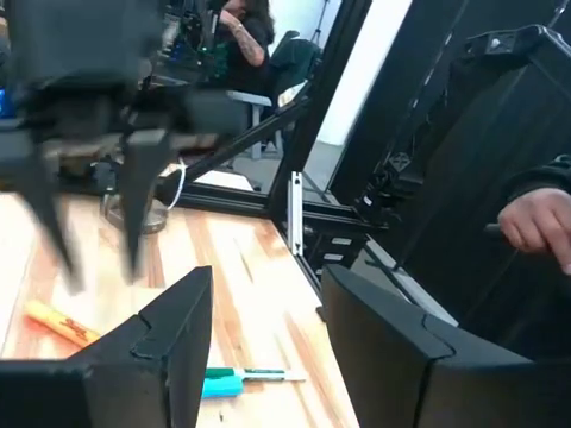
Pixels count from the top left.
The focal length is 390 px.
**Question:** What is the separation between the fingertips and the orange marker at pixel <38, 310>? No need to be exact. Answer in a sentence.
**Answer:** The orange marker at pixel <38, 310> is 364mm away.

